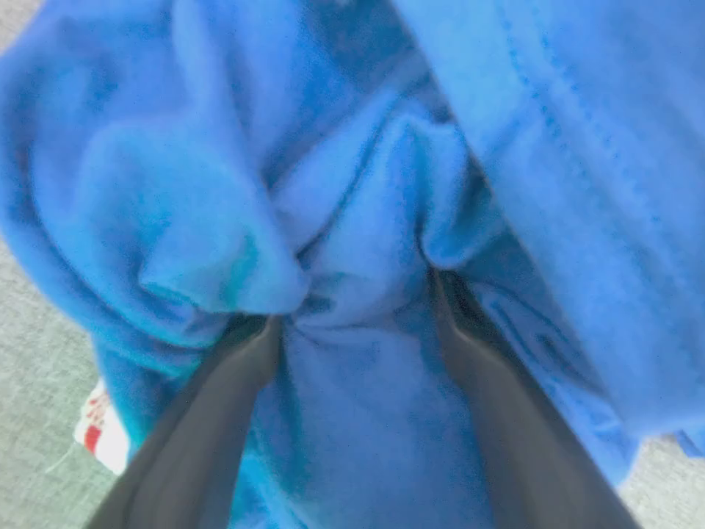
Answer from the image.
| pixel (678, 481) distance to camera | 11 centimetres |
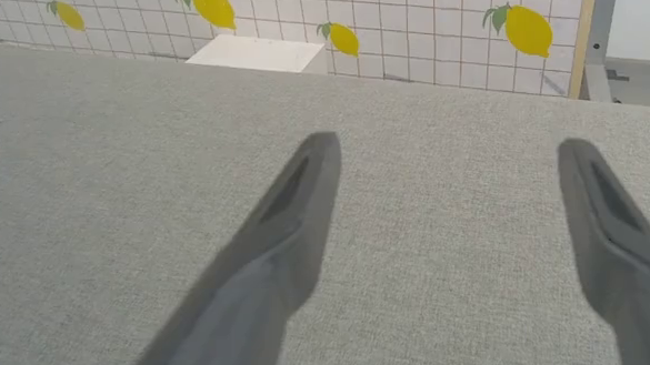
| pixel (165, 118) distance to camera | 44 centimetres |
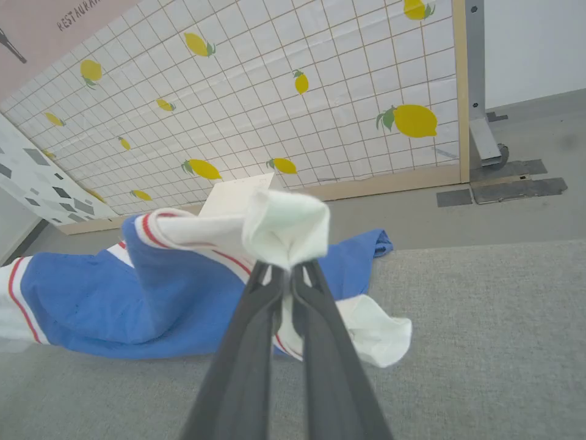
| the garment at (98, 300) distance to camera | 27 centimetres |
